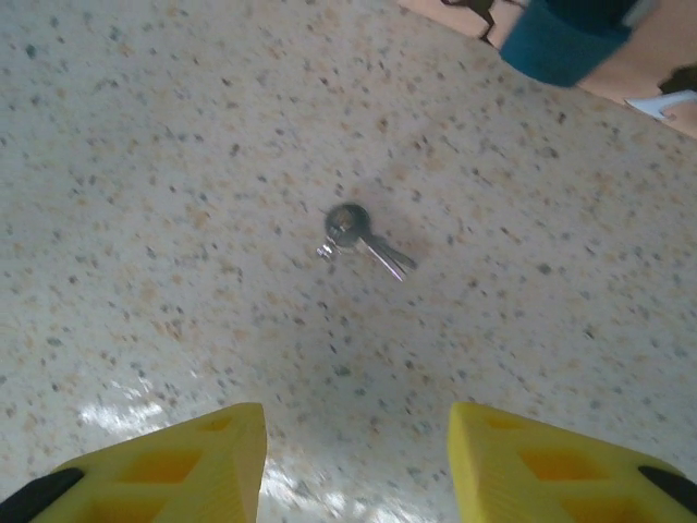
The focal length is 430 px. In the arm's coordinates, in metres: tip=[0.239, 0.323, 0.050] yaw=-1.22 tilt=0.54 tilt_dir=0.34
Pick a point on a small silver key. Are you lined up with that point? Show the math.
Small silver key: at (358, 234)
Where the gripper would land: (354, 388)
Gap right in the image ≈ 0.001 m
Gap up in the image ≈ 0.047 m
Image right, in the arm's axes = (cos(yaw), sin(yaw)) = (cos(-1.22), sin(-1.22)) = (0.344, -0.939)
Image up, in the arm's axes = (-sin(yaw), cos(yaw)) = (0.939, 0.344)
Move = gap right × image right + gap up × image up = 0.001 × (0.344, -0.939) + 0.047 × (0.939, 0.344) = (0.044, 0.015) m
Goal = tip + move = (0.239, 0.323) + (0.044, 0.015) = (0.283, 0.338) m
Length of the move = √(0.044² + 0.015²) = 0.046 m
Lined up (within 0.02 m)? 0.046 ≥ 0.02, so no
